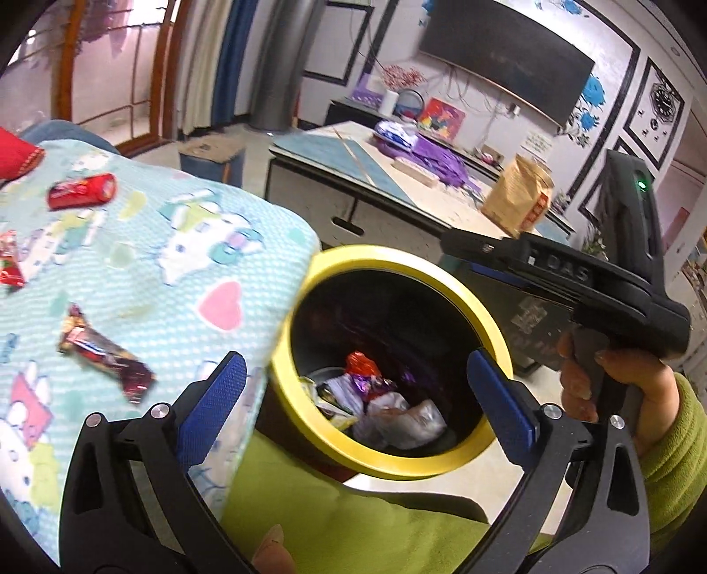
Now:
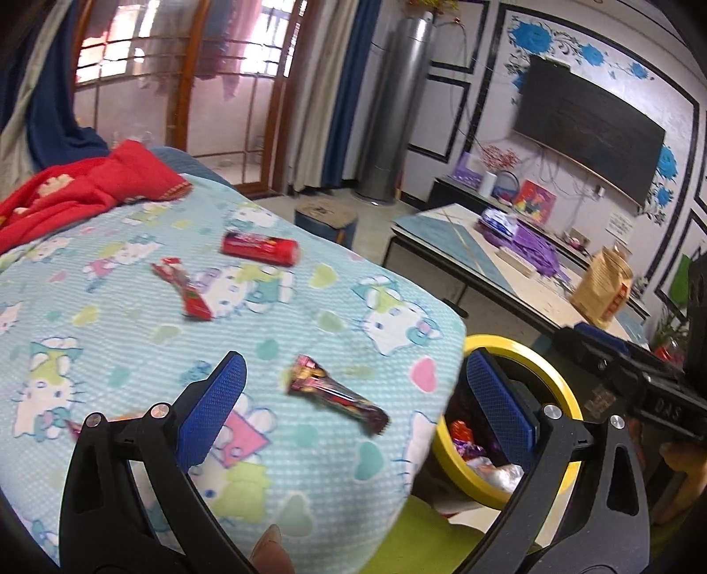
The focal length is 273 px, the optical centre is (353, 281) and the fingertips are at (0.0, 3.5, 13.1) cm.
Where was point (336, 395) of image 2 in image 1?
[87, 349]
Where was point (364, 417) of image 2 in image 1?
[118, 377]
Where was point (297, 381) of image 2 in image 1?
[63, 337]
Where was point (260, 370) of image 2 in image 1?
[48, 330]
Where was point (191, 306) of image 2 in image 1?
[5, 276]
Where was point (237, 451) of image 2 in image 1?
[33, 429]
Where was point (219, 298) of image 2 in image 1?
[34, 259]
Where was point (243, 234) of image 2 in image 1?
[63, 183]
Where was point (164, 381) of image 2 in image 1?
out of view
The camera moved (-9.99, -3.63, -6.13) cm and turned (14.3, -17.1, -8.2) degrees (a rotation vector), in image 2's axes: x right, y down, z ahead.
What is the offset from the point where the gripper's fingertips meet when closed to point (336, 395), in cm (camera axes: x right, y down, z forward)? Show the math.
Same point in image 1: (87, 349)
Lens distortion: too large to triangulate
Depth by eye ~ 17.5 cm
Right of the camera ~ -1.1 cm
Down from the camera ~ 7.8 cm
Offset = (right, down, depth) - fingertips = (-1.1, 7.8, 17.5) - (0.0, 3.5, 13.1) = (-1.1, 4.3, 4.4) cm
Between the fingers? no
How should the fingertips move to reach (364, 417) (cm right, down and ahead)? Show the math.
Same point in image 1: (118, 377)
Lens distortion: too large to triangulate
Depth by eye ~ 16.9 cm
Right of the camera ~ 0.8 cm
Down from the camera ~ 9.3 cm
Offset = (right, down, depth) - fingertips = (0.8, 9.3, 16.9) - (0.0, 3.5, 13.1) = (0.8, 5.8, 3.8) cm
Between the fingers? no
